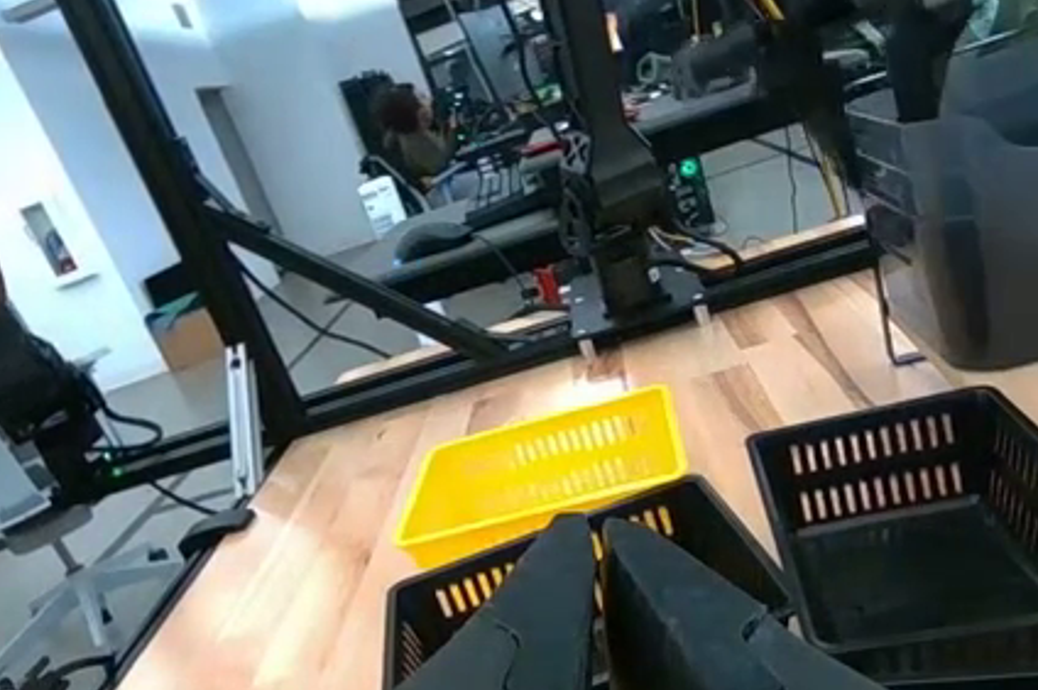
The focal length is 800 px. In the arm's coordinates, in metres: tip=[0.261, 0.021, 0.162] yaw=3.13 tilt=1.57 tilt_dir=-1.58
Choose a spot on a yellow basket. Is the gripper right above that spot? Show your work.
Yellow basket: pixel (559, 463)
Where the gripper would land: below the image
Gap right in the image ≈ -0.039 m
Gap up in the image ≈ 0.358 m
Image right, in the arm's axes = (cos(yaw), sin(yaw)) = (cos(3.13), sin(3.13)) = (-1.000, 0.012)
Image up, in the arm's axes = (-sin(yaw), cos(yaw)) = (-0.012, -1.000)
Move = gap right × image right + gap up × image up = -0.039 × (-1.000, 0.012) + 0.358 × (-0.012, -1.000) = (0.035, -0.358) m
New position = tip + move = (0.261, 0.021) + (0.035, -0.358) = (0.296, -0.337) m
Distance to move = √(0.035² + (-0.358)²) = 0.360 m
Lined up (within 0.02 m)? 0.360 ≥ 0.02, so no
